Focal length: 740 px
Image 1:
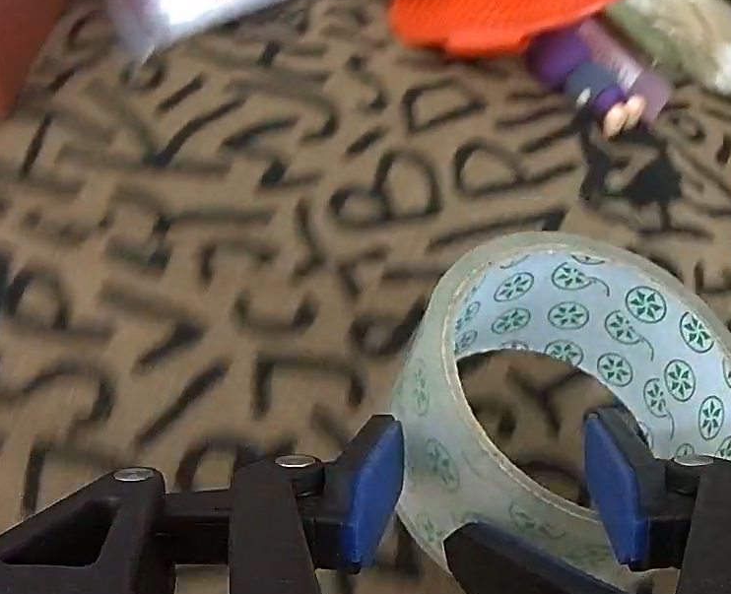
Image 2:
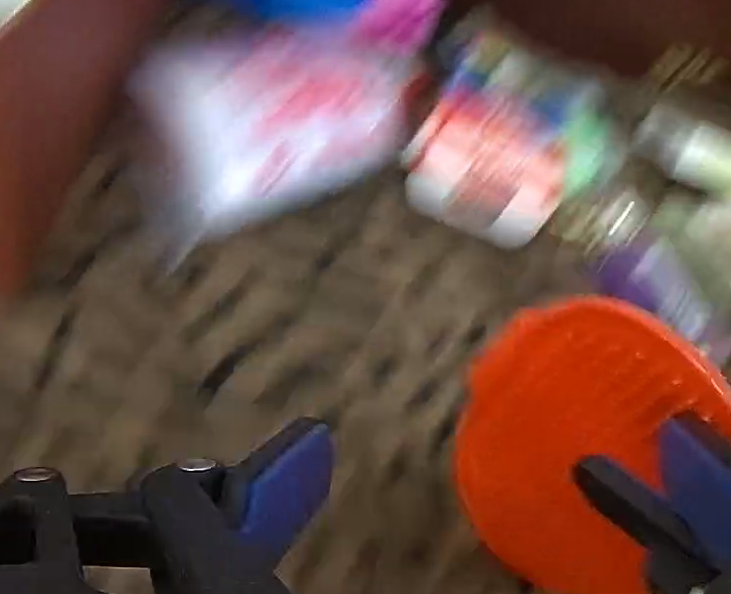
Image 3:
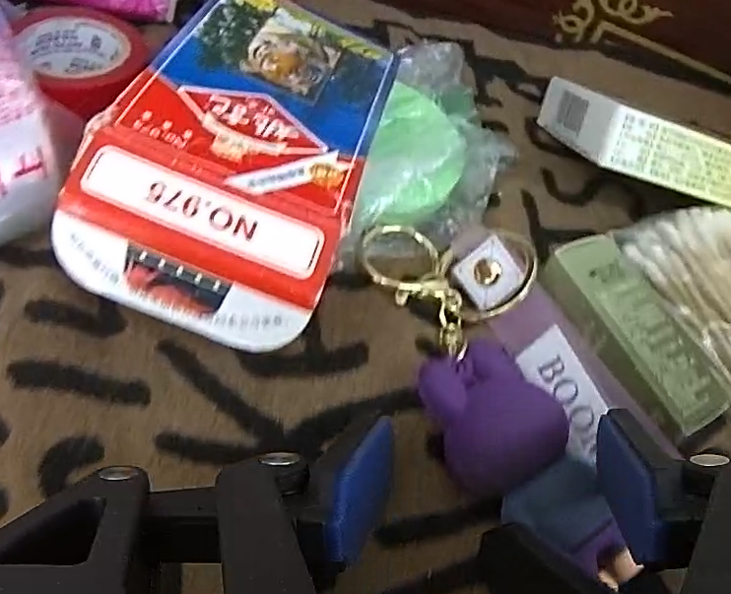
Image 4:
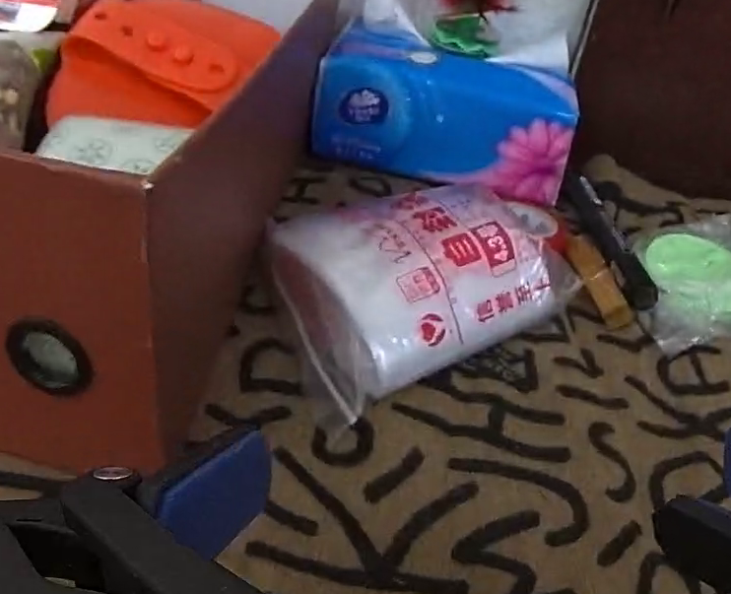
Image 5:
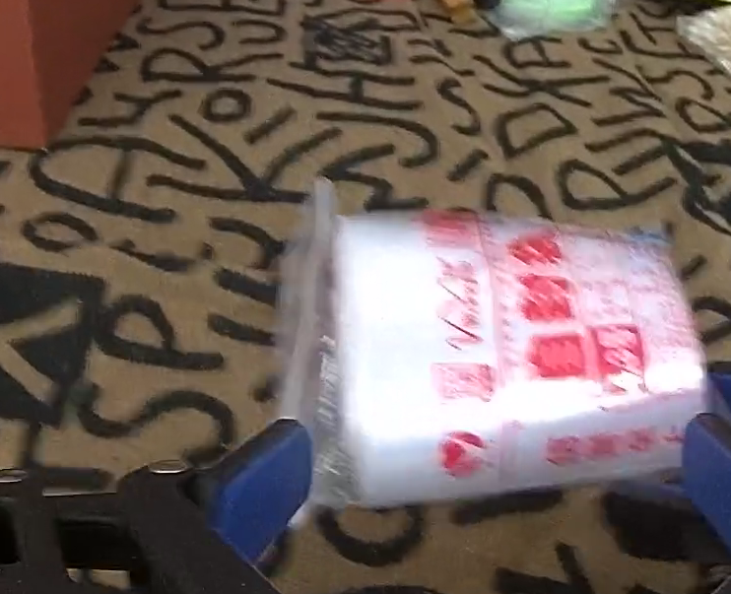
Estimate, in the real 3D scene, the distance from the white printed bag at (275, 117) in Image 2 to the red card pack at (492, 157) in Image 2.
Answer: Around 9.1 centimeters.
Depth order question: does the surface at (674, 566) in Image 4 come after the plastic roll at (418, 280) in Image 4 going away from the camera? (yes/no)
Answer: No.
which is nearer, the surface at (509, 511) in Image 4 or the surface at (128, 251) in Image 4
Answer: The surface at (128, 251) in Image 4.
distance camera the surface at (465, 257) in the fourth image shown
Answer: About 27.6 centimeters from the camera.
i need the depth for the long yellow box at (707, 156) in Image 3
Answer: Roughly 21.6 centimeters from the viewpoint.
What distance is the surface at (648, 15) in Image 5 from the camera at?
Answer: 39.2 centimeters or so.
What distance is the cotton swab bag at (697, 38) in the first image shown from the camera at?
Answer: Somewhere near 34.5 centimeters.
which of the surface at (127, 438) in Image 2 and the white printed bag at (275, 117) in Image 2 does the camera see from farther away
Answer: The white printed bag at (275, 117) in Image 2 is deeper.
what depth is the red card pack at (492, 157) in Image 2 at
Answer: Maybe 29.9 centimeters.
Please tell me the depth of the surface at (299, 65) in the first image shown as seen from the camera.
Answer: About 30.3 centimeters from the camera.
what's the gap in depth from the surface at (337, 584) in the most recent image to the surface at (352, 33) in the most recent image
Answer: 17.0 centimeters behind.
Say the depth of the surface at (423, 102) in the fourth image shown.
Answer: Approximately 35.9 centimeters.
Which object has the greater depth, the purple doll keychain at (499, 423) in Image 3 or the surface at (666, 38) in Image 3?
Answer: The surface at (666, 38) in Image 3 is further away.
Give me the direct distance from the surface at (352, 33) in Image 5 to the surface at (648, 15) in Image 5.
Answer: Looks like 18.9 centimeters.
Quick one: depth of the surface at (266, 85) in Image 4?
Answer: I'd say 23.3 centimeters.
